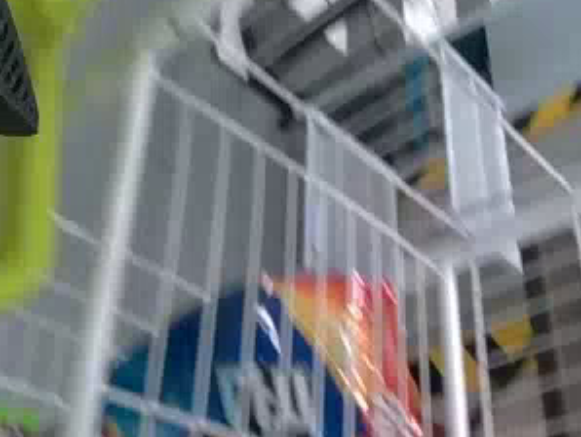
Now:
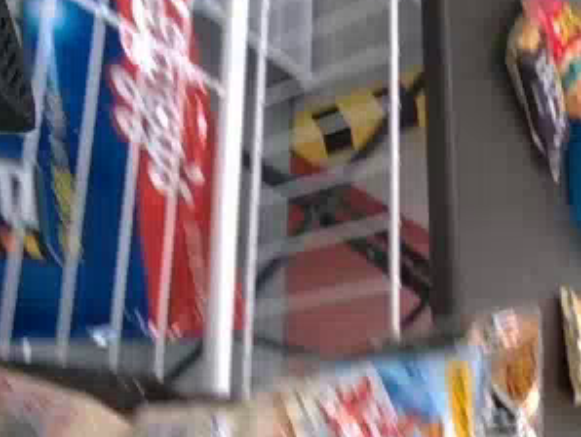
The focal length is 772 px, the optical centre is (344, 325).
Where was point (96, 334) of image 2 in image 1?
out of view
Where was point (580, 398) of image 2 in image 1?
out of view
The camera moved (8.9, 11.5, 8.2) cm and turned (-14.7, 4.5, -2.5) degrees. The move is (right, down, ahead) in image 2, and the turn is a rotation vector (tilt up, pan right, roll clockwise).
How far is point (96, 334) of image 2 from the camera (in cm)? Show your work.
In image 1: out of view, so can't triangulate
Depth ~ 34.8 cm
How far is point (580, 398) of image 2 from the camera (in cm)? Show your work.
In image 1: out of view, so can't triangulate
Depth ~ 113.2 cm
